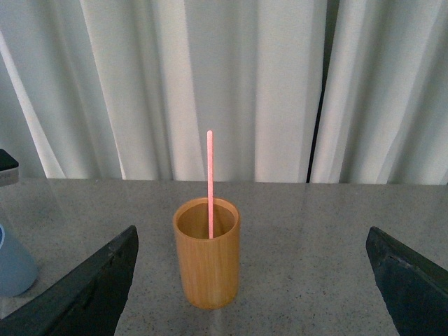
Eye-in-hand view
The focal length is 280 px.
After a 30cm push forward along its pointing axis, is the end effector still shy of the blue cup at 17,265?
Nope

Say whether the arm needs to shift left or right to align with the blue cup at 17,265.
Left

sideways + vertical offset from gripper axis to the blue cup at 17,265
Left by 29.8cm, then down by 23.8cm

